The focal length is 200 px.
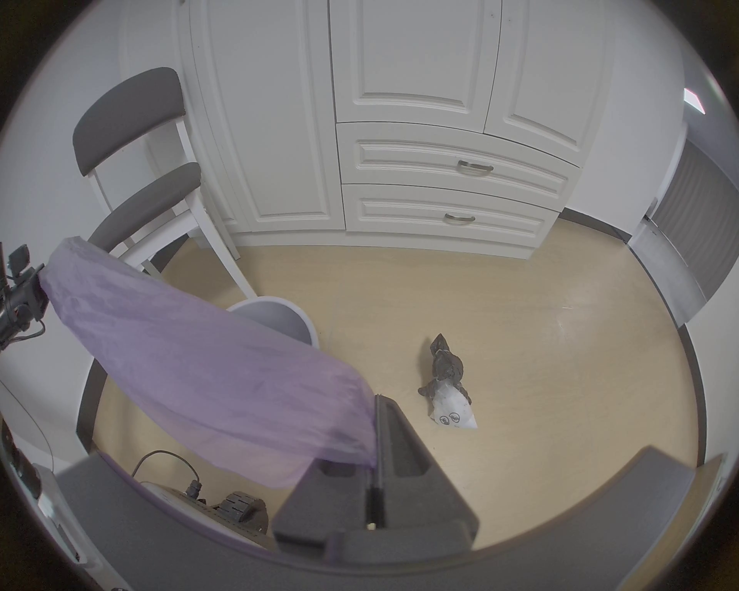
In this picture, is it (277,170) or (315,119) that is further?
(277,170)

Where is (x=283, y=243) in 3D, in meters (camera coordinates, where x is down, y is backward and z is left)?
(-0.225, -0.802, 0.368)

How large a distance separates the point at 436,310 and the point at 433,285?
0.327ft

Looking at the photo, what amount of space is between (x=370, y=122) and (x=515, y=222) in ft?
1.934

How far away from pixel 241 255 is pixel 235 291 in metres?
0.215

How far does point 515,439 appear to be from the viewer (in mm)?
360

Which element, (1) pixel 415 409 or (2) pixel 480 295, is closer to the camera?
(1) pixel 415 409

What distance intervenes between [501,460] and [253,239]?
1.129 m

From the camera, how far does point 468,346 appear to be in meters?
0.523

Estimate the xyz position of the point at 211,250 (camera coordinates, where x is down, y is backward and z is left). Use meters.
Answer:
(-0.226, -0.818, 0.780)

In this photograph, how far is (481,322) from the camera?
570 mm

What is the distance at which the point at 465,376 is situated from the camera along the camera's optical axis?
1.551 feet

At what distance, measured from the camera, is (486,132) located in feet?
1.311

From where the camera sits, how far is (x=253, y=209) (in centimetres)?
65.1

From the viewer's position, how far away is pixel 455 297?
0.630m

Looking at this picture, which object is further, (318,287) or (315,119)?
(318,287)

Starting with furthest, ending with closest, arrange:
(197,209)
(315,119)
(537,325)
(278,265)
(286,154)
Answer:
(278,265)
(537,325)
(286,154)
(315,119)
(197,209)

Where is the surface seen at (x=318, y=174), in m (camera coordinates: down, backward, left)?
(-0.375, -0.548, 0.156)

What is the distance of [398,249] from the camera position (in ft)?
2.557

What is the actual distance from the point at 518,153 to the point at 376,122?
0.417 metres

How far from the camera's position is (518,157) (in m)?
0.427

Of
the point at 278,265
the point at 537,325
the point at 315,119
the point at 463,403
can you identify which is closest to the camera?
the point at 463,403

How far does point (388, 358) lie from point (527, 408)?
411 millimetres
